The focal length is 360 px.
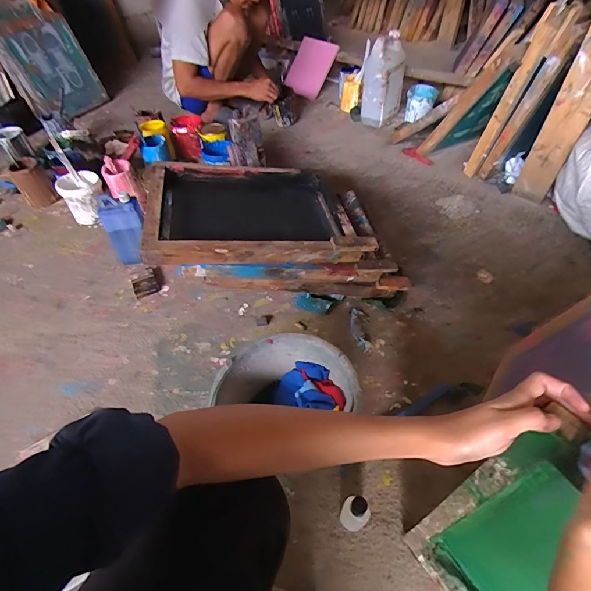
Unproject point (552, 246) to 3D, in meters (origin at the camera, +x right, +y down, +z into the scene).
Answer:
(0.741, -0.142, 1.038)

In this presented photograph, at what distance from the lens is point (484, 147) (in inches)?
47.35

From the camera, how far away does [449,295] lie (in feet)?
3.051

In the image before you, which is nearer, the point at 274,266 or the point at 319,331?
the point at 274,266

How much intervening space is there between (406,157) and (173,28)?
1.068 m

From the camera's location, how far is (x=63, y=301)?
0.975m

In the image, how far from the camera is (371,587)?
1.807 ft

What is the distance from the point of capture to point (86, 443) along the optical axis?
227 millimetres

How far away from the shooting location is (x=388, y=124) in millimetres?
1626

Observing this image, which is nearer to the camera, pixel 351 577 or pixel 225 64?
pixel 351 577

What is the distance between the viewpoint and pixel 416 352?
0.822 m

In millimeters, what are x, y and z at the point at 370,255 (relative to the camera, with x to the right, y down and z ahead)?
(185, -99, 883)

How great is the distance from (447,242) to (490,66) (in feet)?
1.675

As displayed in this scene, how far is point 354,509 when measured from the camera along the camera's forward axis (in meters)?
0.538

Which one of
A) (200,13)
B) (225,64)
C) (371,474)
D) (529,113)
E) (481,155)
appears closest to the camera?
(371,474)

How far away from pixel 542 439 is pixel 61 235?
1311mm

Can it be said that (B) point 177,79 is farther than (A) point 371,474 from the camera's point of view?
Yes

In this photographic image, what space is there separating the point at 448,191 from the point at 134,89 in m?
1.821

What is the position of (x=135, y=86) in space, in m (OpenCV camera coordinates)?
(-0.901, -1.172, 2.024)

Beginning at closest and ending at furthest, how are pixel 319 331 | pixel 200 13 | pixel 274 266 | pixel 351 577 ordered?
pixel 351 577, pixel 274 266, pixel 319 331, pixel 200 13

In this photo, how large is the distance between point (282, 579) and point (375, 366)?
1.383ft

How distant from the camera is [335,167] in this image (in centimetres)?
136.4

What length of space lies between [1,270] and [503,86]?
5.291 feet
